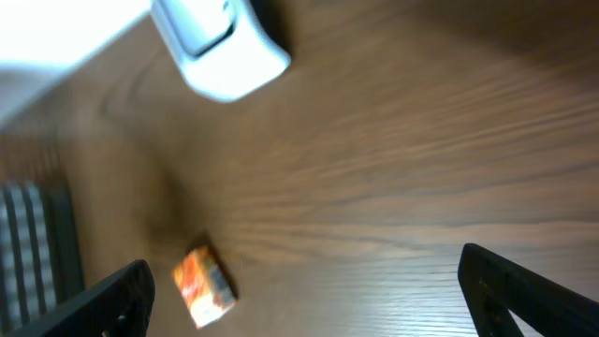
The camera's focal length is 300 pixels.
<question>Determine whether point (333, 227) or point (224, 301) is closer to the camera.</question>
<answer>Point (333, 227).</answer>
<question>How far does point (376, 223) lie from the point of view of this shot?</question>
<answer>26.4 cm.</answer>
<question>please estimate depth for point (156, 57)</question>
<answer>40.8 cm.</answer>
